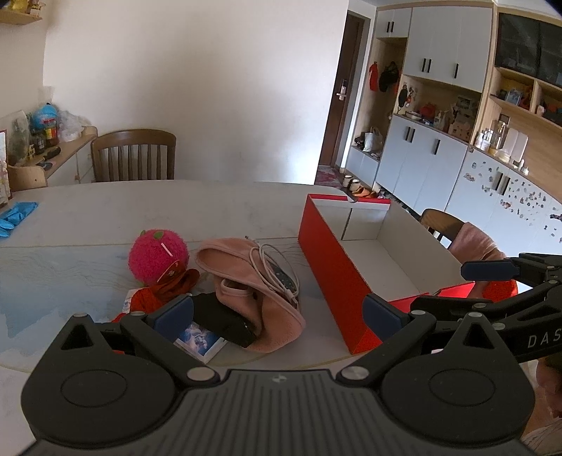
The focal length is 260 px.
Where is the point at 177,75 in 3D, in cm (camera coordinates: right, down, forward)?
(-47.8, -75.4, 101.4)

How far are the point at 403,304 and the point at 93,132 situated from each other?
1424 mm

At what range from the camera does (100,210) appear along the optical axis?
525mm

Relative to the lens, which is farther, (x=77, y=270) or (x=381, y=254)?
(x=381, y=254)

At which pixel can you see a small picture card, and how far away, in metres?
(201, 342), 0.285 metres

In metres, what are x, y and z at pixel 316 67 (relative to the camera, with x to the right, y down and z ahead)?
(0.202, -0.876, 1.167)

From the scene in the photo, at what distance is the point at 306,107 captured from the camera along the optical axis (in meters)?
1.311

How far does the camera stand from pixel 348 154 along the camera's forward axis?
10.250 ft

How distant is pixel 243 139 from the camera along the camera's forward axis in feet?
4.338

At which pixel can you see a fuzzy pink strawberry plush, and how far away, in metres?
(157,257), 0.340 metres

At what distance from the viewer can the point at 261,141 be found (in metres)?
1.360

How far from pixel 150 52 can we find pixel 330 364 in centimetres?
135.1

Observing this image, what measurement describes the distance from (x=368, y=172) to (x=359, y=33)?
1763mm

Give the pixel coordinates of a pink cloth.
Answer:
(246,280)

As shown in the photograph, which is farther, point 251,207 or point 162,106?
point 162,106

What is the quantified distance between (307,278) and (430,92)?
268.7 cm

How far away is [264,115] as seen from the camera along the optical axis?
50.13 inches

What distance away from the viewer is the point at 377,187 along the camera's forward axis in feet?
8.891

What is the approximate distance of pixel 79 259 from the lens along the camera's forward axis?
385 millimetres

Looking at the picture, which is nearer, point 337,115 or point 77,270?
point 77,270

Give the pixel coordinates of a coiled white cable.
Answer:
(277, 270)

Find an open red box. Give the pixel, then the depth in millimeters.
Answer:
(334, 273), 378 millimeters
